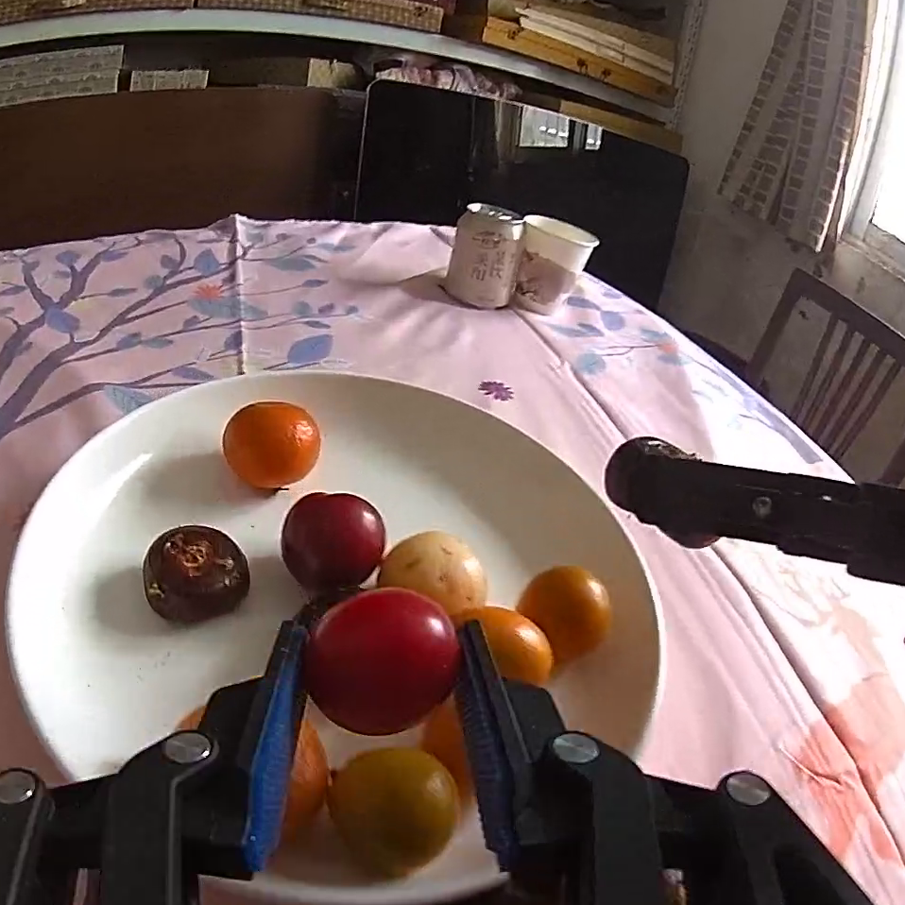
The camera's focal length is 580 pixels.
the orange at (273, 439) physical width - 4.5cm
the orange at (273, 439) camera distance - 25.5cm
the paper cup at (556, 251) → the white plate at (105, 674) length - 49.9cm
